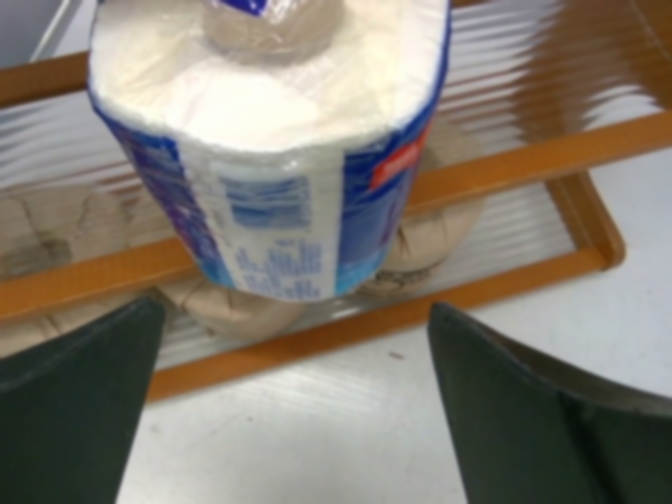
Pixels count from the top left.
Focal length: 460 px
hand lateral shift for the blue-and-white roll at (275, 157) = Left: 3 millimeters.
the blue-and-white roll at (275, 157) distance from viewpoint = 110 millimeters.
